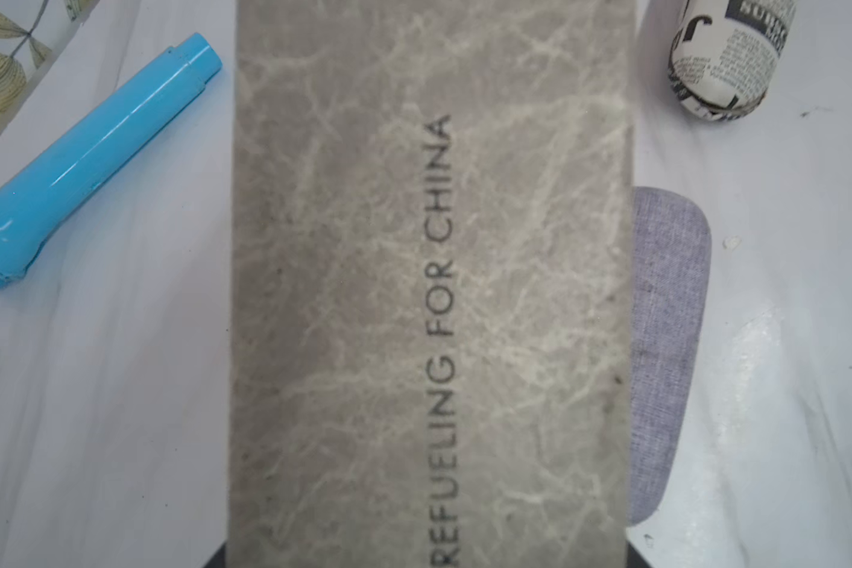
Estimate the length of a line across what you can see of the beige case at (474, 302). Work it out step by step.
True span ≈ 6.4 cm
Edges: (233, 300), (629, 304)
Span in pixels = √((629 - 233)² + (304 - 300)²) = 396 px
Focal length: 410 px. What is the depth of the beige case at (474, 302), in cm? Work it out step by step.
Depth = focal length × true span / span in pixels = 410 × 6.4 / 396 = 6.6 cm
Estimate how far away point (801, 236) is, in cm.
22.9
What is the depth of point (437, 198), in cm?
6.6
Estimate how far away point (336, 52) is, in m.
0.066
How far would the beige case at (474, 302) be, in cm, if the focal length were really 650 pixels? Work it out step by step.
Depth = focal length × true span / span in pixels = 650 × 6.4 / 396 = 10.5 cm
